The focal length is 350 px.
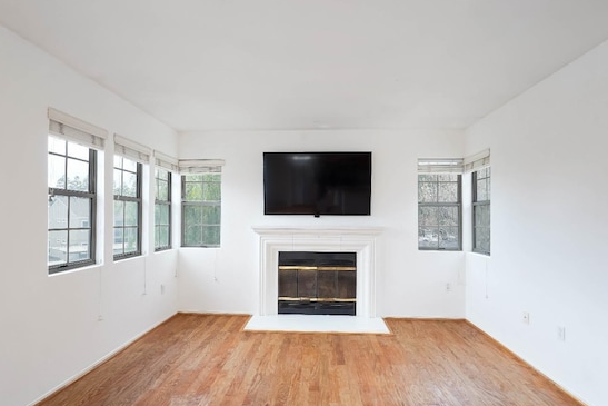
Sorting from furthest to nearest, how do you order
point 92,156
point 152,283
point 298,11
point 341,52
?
1. point 152,283
2. point 92,156
3. point 341,52
4. point 298,11

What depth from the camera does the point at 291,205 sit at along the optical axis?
4853 millimetres

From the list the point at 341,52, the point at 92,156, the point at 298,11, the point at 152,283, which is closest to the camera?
the point at 298,11

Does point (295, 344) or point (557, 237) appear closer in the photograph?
point (557, 237)

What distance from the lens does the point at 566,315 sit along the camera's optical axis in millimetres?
2767

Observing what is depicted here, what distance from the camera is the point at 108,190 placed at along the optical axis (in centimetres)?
345

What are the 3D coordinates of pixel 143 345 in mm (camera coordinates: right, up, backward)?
(-1712, -1523, -3708)

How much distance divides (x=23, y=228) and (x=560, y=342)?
419cm

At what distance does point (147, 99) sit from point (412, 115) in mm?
2982

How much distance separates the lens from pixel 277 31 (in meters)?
2.32

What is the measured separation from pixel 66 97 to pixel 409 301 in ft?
14.6

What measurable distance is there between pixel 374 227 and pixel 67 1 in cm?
387

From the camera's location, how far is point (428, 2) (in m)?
2.00

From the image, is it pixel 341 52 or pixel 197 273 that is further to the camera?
pixel 197 273

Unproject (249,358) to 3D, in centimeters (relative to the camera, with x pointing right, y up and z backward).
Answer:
(-53, -153, -339)

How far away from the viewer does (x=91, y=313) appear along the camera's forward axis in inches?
123

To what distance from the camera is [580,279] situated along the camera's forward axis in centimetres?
263

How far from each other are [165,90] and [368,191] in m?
2.78

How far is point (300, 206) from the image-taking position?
15.9ft

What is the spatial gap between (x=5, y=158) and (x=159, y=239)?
250cm

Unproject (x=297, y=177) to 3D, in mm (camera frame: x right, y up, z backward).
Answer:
(-92, 350, -4843)

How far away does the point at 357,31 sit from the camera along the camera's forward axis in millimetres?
2305

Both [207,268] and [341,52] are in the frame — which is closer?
[341,52]
